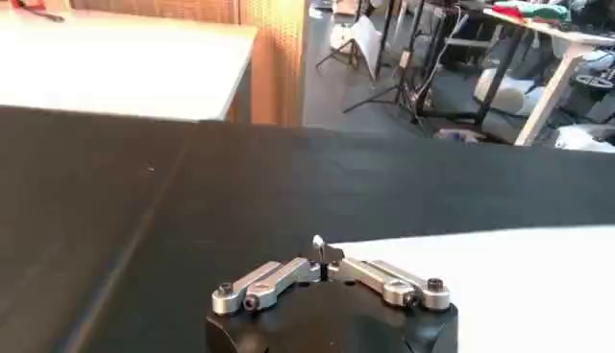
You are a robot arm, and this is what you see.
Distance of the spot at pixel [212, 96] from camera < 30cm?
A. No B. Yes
A
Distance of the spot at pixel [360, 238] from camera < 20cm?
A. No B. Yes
A
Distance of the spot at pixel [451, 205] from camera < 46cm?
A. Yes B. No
A
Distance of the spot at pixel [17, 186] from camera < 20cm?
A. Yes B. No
B
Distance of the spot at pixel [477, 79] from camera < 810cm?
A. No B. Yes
B
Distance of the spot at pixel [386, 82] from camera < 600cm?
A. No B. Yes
B
